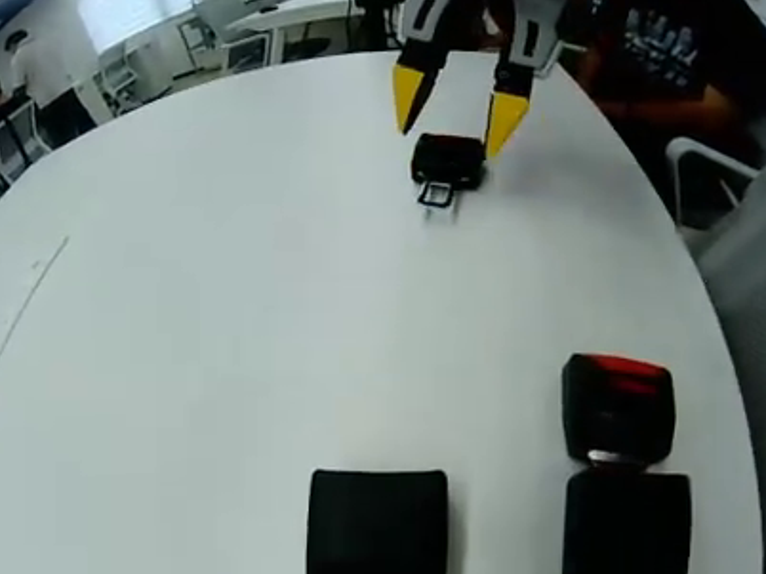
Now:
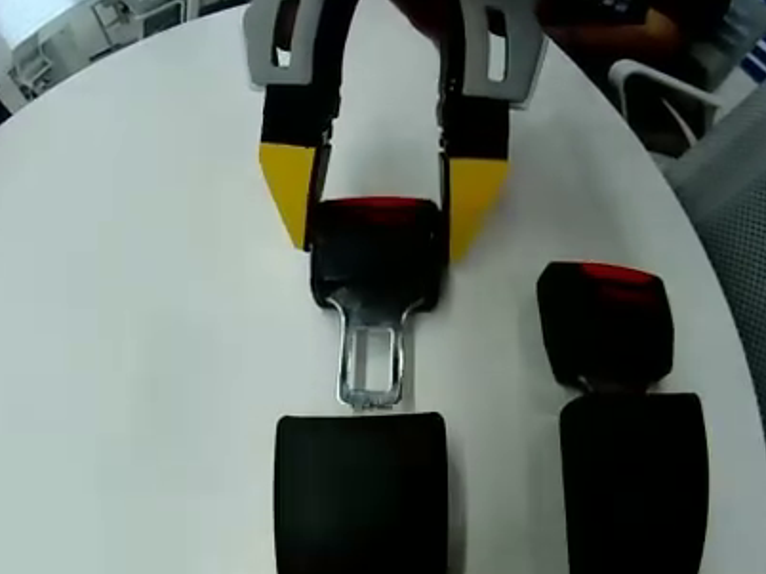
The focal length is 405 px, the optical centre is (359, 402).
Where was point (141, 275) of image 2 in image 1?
[214, 311]
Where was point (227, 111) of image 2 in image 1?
[302, 164]
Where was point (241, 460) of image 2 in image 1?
[288, 489]
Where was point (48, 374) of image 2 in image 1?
[116, 385]
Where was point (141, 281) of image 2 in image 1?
[214, 316]
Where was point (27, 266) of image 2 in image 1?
[102, 279]
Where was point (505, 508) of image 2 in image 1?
[510, 558]
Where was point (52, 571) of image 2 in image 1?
[94, 559]
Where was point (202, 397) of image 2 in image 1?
[260, 430]
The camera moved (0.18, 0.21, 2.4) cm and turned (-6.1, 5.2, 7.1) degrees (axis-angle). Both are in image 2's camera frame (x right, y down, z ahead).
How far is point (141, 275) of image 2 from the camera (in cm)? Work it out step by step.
In image 1: (214, 311)
Lens distortion: too large to triangulate
Estimated depth ~ 17.4 cm
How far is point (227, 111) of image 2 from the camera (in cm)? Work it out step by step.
In image 1: (302, 164)
Lens distortion: too large to triangulate
Estimated depth ~ 21.6 cm
